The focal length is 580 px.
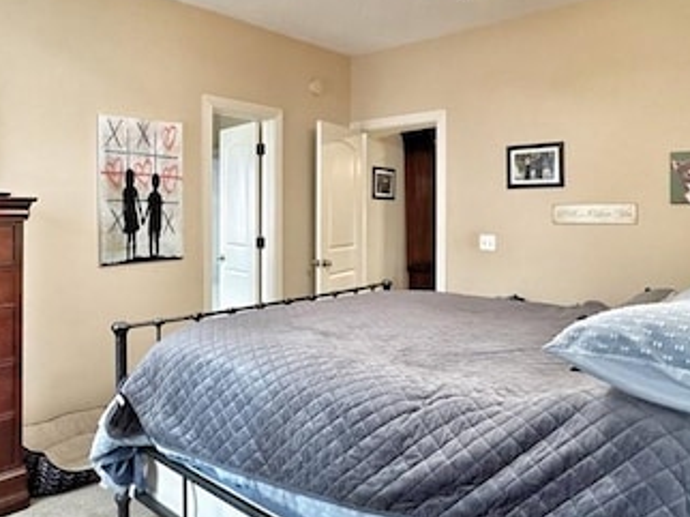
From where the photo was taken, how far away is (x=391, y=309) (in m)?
2.72

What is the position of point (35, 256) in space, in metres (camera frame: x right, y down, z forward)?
(-1.69, -0.02, 2.95)

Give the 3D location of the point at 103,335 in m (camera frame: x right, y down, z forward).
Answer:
(-1.46, 0.45, 3.34)

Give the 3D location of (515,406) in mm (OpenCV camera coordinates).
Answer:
(361, 317, 1372)

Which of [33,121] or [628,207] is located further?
[628,207]

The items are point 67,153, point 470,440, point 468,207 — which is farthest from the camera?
point 468,207

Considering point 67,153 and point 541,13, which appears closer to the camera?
point 67,153

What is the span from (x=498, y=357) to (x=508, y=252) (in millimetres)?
2418

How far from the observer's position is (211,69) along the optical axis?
382cm

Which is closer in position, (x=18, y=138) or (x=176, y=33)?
(x=18, y=138)

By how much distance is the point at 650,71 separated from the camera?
3.65 meters

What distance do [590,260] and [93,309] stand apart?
10.2ft

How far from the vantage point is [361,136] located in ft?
16.1

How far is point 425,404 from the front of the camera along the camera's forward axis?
1.47 metres

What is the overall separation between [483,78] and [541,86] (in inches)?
16.7

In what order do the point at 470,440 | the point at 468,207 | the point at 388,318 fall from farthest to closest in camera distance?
the point at 468,207
the point at 388,318
the point at 470,440

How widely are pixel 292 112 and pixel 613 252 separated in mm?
2427

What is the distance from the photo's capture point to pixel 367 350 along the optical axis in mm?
1916

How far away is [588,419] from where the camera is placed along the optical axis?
1.26 metres

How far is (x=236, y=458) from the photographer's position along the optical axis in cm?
173

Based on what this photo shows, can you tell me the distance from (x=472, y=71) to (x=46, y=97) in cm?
296

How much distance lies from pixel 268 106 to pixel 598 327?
11.4ft
